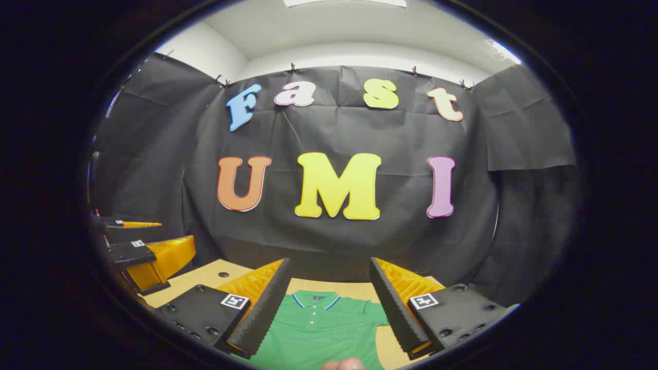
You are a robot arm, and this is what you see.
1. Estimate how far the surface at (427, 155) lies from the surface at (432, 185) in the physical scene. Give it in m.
0.157 m
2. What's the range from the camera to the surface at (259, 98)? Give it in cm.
72.7 cm
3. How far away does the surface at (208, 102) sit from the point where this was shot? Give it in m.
0.656 m
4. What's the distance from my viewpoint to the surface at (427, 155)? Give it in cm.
63.9 cm
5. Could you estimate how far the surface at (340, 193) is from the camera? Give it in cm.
66.1 cm
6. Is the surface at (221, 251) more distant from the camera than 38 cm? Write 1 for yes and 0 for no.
1
